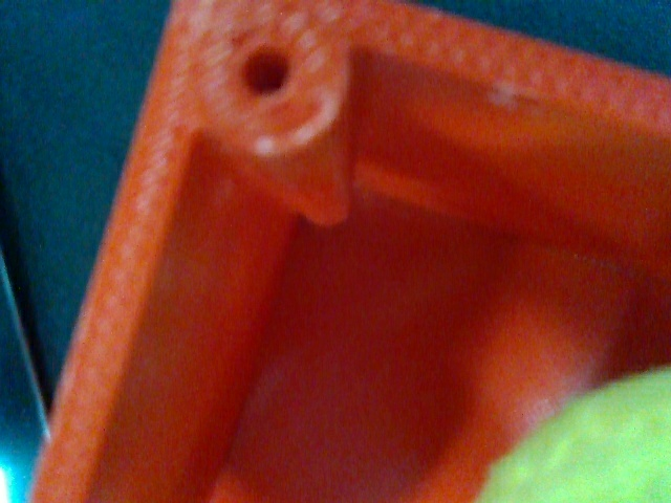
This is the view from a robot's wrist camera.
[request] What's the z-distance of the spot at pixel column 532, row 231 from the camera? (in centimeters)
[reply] Estimated at 10.1cm.
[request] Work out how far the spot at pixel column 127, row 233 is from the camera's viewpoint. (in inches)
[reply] Approximately 1.5in.
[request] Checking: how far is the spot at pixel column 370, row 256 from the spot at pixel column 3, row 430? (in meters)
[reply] Around 0.075m.
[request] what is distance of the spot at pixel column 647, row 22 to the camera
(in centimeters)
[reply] Somewhere near 11.5cm.
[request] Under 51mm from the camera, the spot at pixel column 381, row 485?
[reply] No.
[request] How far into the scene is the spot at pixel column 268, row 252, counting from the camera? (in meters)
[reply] 0.086m, roughly.
